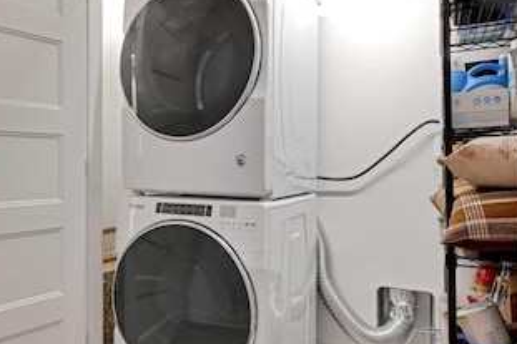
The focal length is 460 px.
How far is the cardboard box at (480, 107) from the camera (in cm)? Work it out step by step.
Edges: (451, 107), (509, 107)
Physical span ≈ 16.5 cm
Apparent span = 509 - 451 = 58 px
Depth = focal length × physical span / apparent span = 460 × 16.5 / 58 = 130.9 cm
